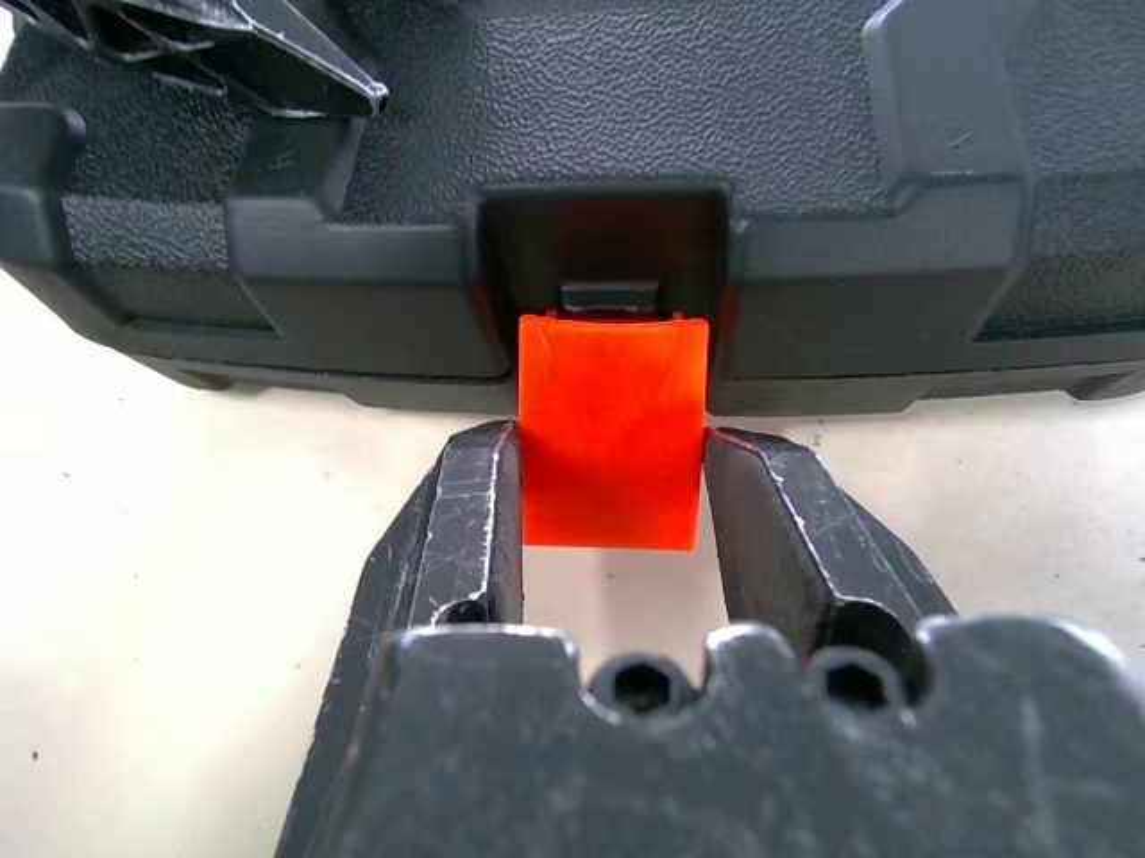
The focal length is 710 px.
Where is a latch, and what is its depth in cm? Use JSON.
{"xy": [607, 429], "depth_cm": 10.2}
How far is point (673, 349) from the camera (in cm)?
9.8
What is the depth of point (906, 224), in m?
0.090
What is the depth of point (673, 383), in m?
0.099
